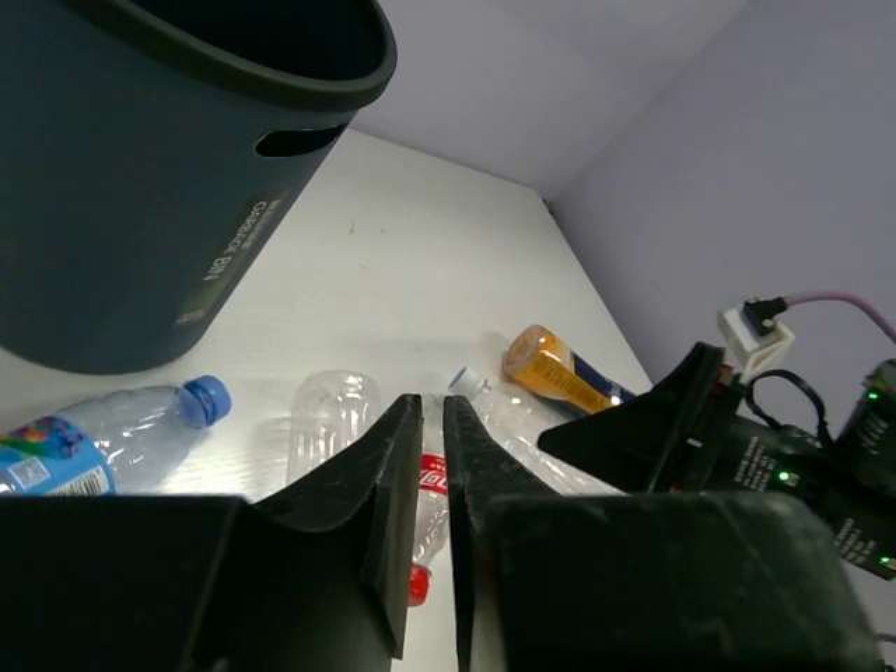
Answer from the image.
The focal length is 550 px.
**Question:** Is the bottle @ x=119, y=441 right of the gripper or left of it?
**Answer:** To center on the bottle @ x=119, y=441, the arm must translate left.

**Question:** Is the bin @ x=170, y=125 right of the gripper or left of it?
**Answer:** To center on the bin @ x=170, y=125, the arm must translate left.

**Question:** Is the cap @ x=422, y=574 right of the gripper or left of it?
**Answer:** To center on the cap @ x=422, y=574, the arm must translate left.

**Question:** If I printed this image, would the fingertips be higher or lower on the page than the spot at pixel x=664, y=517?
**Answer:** The fingertips are higher in the image.

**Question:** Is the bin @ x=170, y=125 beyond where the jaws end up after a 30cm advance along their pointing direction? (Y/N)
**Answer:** N.

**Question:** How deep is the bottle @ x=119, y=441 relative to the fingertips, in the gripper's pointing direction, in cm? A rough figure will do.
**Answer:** Ignoring sideways offset, the bottle @ x=119, y=441 is ahead of the fingertips along the gripper's axis by 8cm.

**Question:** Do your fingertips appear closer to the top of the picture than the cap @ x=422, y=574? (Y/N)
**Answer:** Y.

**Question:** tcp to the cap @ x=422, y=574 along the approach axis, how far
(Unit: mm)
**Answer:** To be level with the cap @ x=422, y=574, the gripper must still advance 26mm.

